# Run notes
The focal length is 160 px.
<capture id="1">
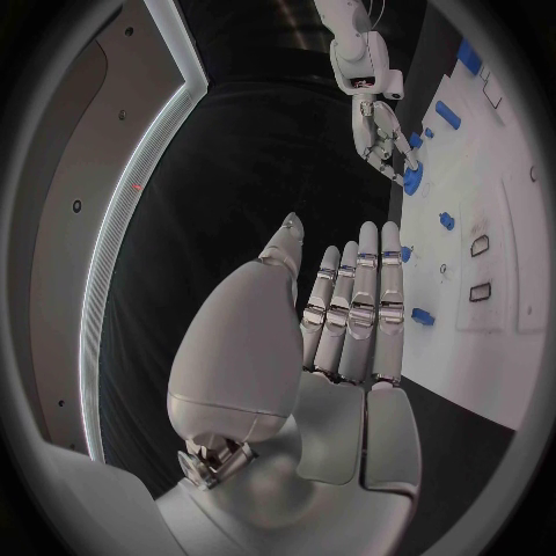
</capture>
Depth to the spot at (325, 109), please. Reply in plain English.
74.7 cm.
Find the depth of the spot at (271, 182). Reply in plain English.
That's 72.9 cm.
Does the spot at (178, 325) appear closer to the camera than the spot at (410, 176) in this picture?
no
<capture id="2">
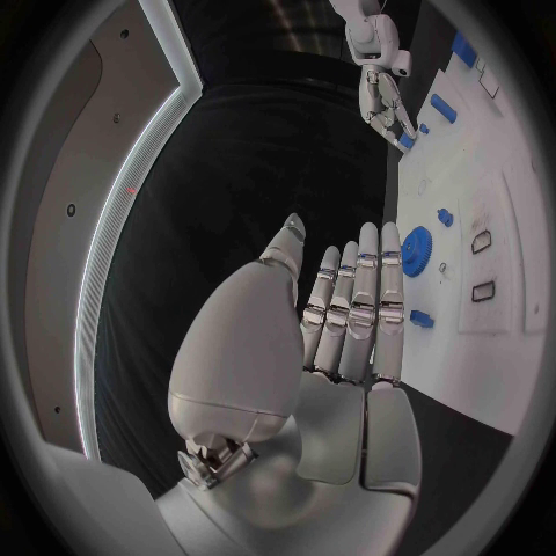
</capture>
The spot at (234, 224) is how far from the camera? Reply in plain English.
The spot at (234, 224) sits about 70.7 cm away.
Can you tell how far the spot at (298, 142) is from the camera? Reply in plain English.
I'd estimate 74.0 cm.
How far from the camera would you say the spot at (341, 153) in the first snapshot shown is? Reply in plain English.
I'd estimate 70.8 cm.
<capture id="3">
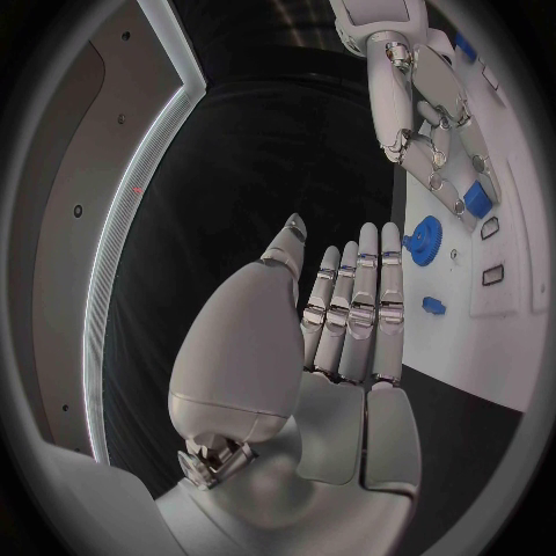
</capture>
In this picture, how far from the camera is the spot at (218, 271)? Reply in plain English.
Its depth is about 69.3 cm.
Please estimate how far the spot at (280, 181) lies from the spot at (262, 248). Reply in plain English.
Around 28.8 cm, point to point.
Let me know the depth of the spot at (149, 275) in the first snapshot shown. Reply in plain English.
Looks like 72.8 cm.
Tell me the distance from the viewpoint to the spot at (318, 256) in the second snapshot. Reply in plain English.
It's 65.7 cm away.
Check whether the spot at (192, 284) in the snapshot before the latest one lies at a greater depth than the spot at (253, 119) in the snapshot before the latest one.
no
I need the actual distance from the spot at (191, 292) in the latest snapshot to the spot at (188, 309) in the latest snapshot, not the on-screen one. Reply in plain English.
approx 6.6 cm
